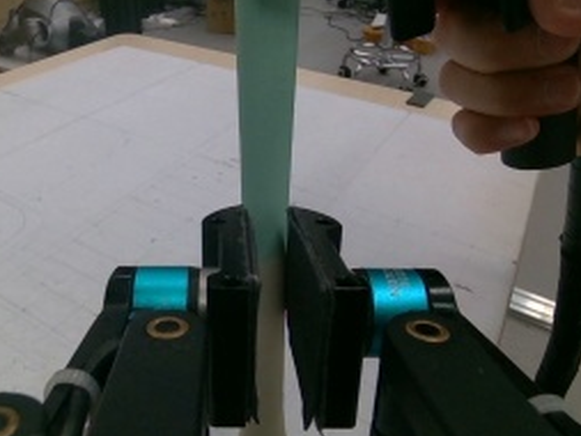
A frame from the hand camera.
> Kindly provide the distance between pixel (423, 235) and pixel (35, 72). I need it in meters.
Measured in 3D, the distance from pixel (423, 235) to pixel (35, 72) is 0.459 m.
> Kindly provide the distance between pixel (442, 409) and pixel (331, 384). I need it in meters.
Measured in 3D, the distance from pixel (442, 409) to pixel (331, 384) is 0.026 m.
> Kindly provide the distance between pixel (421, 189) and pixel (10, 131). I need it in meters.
Measured in 3D, the distance from pixel (421, 189) to pixel (10, 131) is 0.349 m.
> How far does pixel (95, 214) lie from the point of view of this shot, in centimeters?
From the viewpoint of this photo, pixel (95, 214) is 32.6 cm away.
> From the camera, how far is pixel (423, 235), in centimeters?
The estimated depth of pixel (423, 235) from the camera is 34.3 cm.
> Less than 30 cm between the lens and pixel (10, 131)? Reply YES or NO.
NO.
